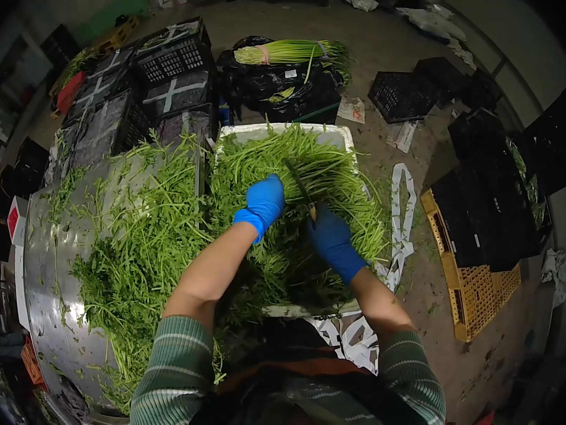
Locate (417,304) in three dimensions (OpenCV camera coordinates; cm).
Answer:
(92.6, 61.7, 117.5)

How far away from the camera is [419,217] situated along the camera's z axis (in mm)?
1333

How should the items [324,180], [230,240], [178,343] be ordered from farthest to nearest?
[324,180], [230,240], [178,343]

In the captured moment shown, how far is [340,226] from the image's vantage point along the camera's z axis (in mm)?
387

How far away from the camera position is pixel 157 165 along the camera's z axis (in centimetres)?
53.7

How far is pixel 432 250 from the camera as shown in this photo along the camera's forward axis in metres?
1.280

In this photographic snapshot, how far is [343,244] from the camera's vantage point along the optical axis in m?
0.371

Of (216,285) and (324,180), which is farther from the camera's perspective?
(324,180)

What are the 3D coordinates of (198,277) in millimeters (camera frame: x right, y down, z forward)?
(-115, 89, 272)

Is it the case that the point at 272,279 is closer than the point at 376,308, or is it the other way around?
the point at 376,308

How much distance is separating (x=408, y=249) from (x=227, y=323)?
4.011 feet

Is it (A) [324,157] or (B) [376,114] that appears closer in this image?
(A) [324,157]

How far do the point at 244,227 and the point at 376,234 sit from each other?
1.231 ft

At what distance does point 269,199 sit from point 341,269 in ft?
0.592

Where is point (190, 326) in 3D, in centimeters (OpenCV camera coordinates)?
(-11.0, 13.6, 21.5)

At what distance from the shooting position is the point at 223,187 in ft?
2.027

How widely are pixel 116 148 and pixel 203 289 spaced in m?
0.807

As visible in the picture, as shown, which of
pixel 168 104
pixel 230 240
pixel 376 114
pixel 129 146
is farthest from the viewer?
pixel 376 114

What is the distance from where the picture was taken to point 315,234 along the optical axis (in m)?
0.395

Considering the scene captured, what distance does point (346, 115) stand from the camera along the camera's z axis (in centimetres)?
155.1

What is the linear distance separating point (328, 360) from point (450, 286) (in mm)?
1524

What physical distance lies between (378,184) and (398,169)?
0.736ft

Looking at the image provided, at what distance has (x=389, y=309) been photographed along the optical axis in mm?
310
